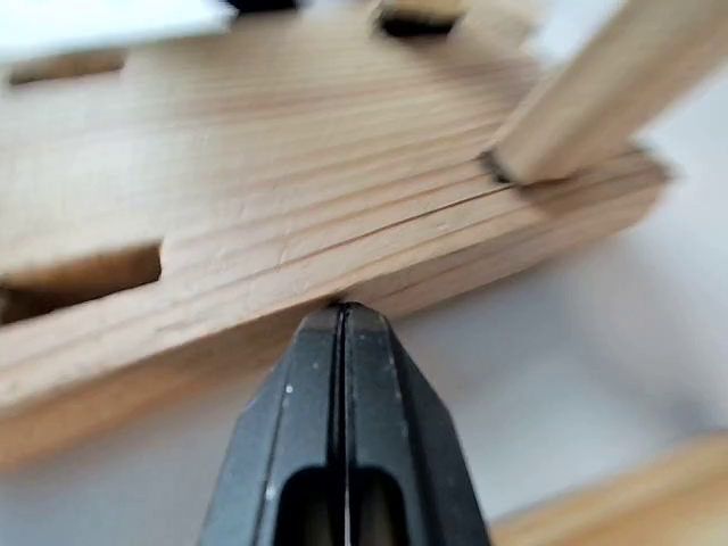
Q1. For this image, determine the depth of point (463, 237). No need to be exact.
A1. 11 cm

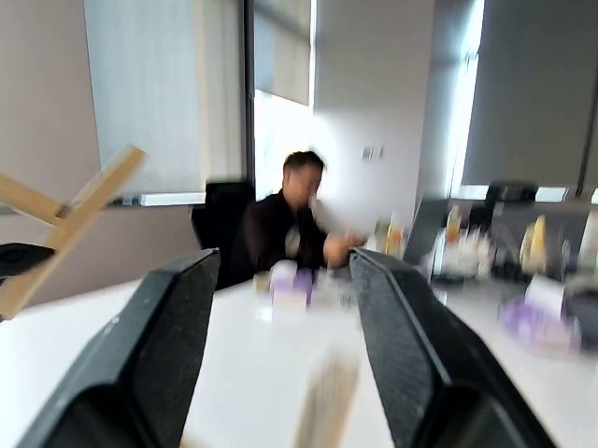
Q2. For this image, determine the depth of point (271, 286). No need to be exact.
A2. 83 cm

